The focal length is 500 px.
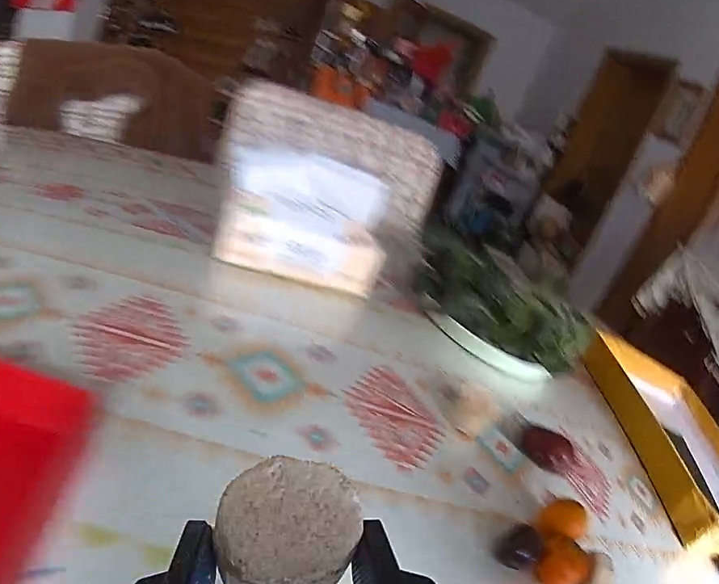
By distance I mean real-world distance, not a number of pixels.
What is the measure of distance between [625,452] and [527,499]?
20.9cm

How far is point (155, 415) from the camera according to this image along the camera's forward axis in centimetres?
24.3

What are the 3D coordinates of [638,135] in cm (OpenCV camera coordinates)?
(193.6, -117.9, 295.0)

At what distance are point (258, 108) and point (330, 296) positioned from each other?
56.3 cm

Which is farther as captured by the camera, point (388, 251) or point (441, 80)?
point (441, 80)

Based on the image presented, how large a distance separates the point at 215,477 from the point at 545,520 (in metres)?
0.204

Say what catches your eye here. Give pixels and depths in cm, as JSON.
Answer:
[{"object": "table", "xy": [157, 377], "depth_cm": 27.0}]

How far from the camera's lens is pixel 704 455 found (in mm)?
552

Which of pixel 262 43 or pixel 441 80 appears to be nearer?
pixel 441 80

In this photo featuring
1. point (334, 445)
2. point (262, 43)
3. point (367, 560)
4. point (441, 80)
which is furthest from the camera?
point (262, 43)

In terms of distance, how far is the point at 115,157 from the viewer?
0.579 m

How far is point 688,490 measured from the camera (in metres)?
0.369

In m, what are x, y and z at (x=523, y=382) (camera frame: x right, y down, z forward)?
(0.165, 0.083, 0.470)

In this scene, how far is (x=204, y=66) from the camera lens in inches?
128.79

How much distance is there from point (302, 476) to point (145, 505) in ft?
0.424

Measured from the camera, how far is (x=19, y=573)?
13.1 centimetres

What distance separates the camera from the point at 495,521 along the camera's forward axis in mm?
280

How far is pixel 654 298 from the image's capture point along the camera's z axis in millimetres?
1788
